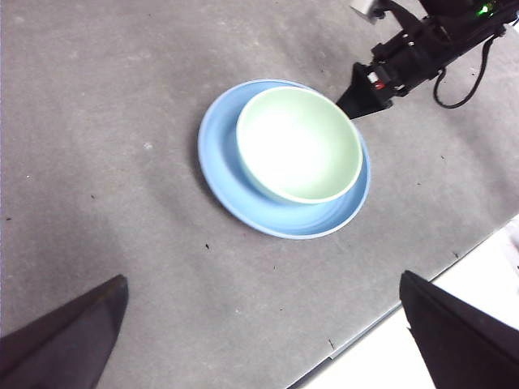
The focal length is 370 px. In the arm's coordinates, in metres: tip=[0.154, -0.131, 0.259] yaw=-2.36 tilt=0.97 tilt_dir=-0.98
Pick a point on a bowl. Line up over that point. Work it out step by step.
Bowl: at (300, 142)
Spot straight below the gripper: (192, 381)
Gap right in the picture ~ 0.099 m
Gap up in the picture ~ 0.260 m
Picture right, in the arm's axes = (cos(yaw), sin(yaw)) = (cos(-2.36), sin(-2.36)) = (-0.710, -0.704)
Picture up, in the arm's axes = (-sin(yaw), cos(yaw)) = (0.704, -0.710)
Move = gap right * picture right + gap up * picture up = 0.099 * (-0.710, -0.704) + 0.260 * (0.704, -0.710) = (0.113, -0.254) m
Goal = tip + move = (0.154, -0.131) + (0.113, -0.254) = (0.267, -0.385) m
Distance to move = sqrt(0.113**2 + (-0.254)**2) = 0.278 m
Lined up before moving (within 0.02 m)? 0.278 >= 0.02, so no
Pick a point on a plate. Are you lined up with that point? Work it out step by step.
Plate: at (223, 162)
Spot straight below the gripper: (192, 381)
Gap right in the picture ~ 0.007 m
Gap up in the picture ~ 0.211 m
Picture right, in the arm's axes = (cos(yaw), sin(yaw)) = (cos(-2.36), sin(-2.36)) = (-0.710, -0.704)
Picture up, in the arm's axes = (-sin(yaw), cos(yaw)) = (0.704, -0.710)
Move = gap right * picture right + gap up * picture up = 0.007 * (-0.710, -0.704) + 0.211 * (0.704, -0.710) = (0.144, -0.155) m
Goal = tip + move = (0.154, -0.131) + (0.144, -0.155) = (0.298, -0.286) m
Distance to move = sqrt(0.144**2 + (-0.155)**2) = 0.212 m
Lined up (within 0.02 m)? 0.212 >= 0.02, so no
